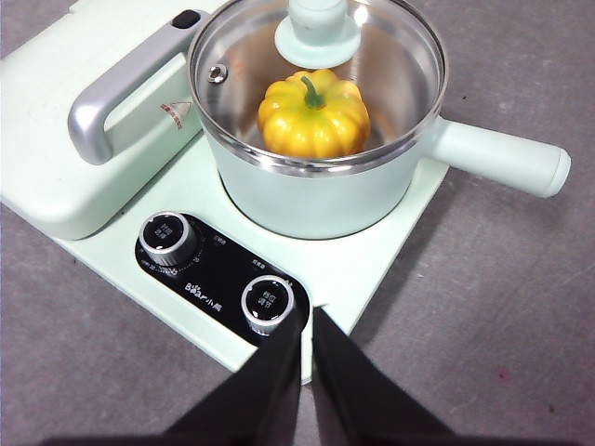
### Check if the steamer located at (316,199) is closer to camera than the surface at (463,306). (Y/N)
Y

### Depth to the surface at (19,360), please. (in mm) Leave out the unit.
314

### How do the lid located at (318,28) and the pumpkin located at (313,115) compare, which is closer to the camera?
lid

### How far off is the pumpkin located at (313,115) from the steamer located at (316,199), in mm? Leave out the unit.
70

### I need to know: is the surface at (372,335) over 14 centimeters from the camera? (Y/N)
Y

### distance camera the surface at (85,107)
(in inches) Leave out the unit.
10.6

